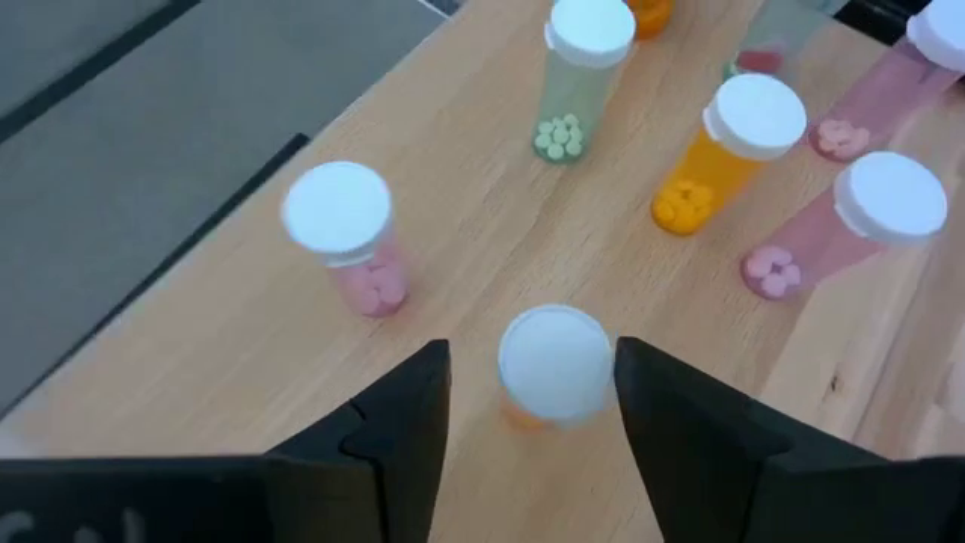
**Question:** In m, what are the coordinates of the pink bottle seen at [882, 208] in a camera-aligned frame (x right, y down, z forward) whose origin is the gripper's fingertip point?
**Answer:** (0.096, -0.037, 0.020)

